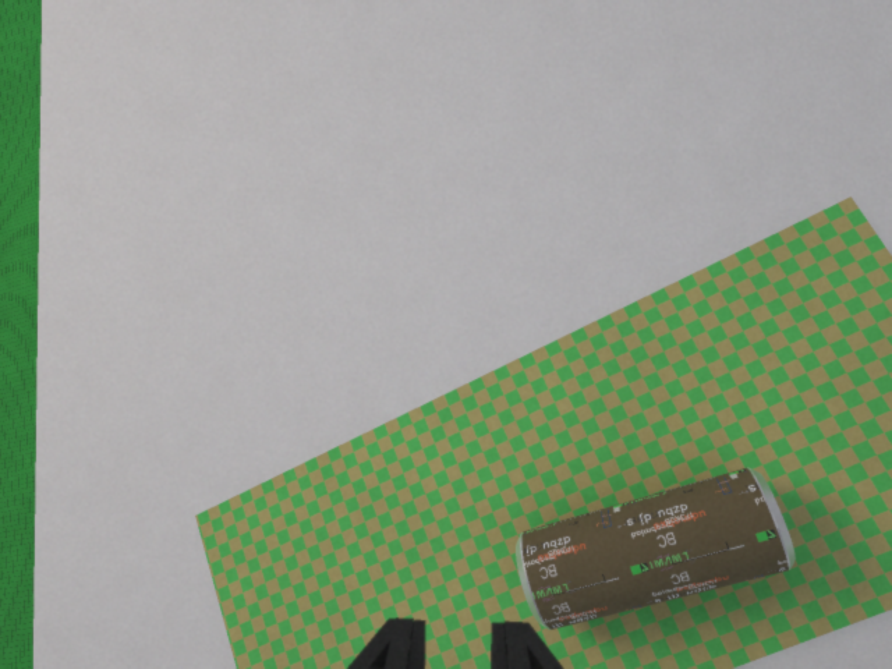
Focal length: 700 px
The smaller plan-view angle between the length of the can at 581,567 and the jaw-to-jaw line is 17°.
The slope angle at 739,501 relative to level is 28°.
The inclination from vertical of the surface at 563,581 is 84°.
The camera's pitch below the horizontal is 68°.
